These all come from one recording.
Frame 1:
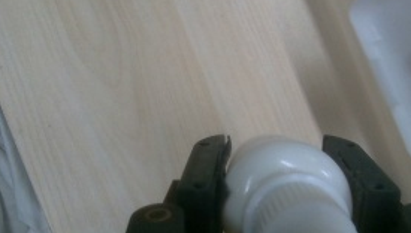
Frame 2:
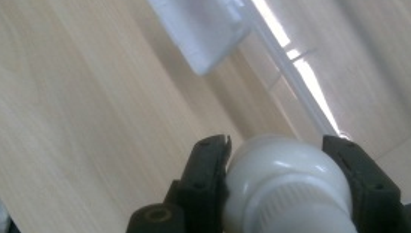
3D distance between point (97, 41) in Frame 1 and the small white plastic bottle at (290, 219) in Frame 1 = 0.161 meters.
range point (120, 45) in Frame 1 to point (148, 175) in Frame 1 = 0.073 meters.
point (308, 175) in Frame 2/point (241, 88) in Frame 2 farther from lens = Point (241, 88) in Frame 2.
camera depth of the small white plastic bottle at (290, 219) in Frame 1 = 0.061 meters.
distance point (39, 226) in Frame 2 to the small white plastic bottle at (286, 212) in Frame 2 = 0.248 meters.
